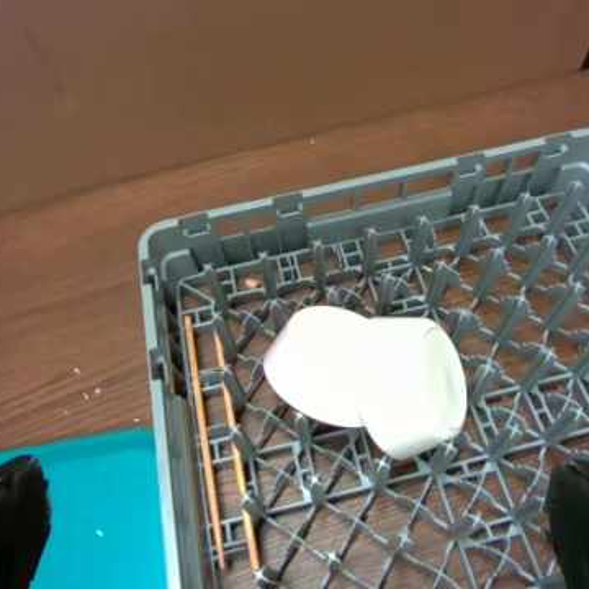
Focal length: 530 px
<question>To point the jaws dead-on at the teal tray at (103,550), how much should they move horizontally and vertically in the gripper's own frame? No need to be exact.</question>
<answer>171 millimeters left and 325 millimeters down should do it.</answer>
<question>how much further does the gripper need to advance to be level with the teal tray at (103,550)
No need to be exact.</question>
<answer>Approximately 252 millimeters.</answer>
